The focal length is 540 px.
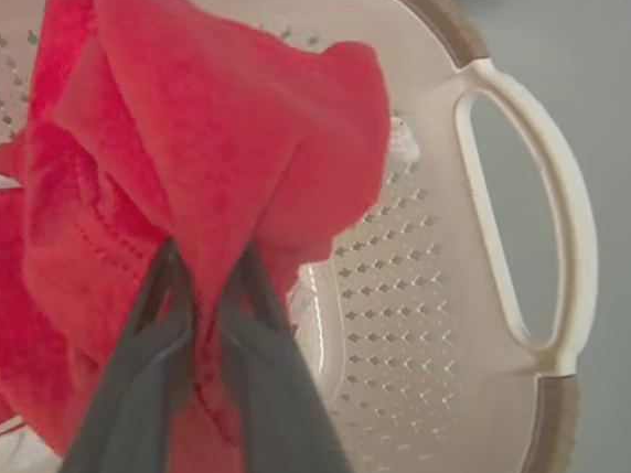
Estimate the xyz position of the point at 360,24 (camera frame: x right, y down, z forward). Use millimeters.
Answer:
(19, -93, 244)

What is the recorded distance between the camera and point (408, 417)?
0.877ft

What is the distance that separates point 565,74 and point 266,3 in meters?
0.28

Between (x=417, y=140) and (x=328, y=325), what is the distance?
5.15 inches

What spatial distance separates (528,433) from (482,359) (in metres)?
0.04

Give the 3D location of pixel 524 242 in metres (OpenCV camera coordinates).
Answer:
(0.136, 0.003, 0.391)

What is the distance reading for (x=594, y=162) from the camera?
16.63 inches

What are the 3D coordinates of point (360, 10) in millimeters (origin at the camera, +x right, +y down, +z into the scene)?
(19, -98, 238)

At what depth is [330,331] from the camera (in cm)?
33.7

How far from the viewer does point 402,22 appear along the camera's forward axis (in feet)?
0.78

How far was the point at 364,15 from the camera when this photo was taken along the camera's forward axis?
24.0 centimetres

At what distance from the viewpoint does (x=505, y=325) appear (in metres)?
0.23

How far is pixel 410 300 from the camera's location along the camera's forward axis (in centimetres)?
28.2

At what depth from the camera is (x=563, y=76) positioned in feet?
1.40

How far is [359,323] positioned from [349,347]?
18mm

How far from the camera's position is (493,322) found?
23.6 centimetres
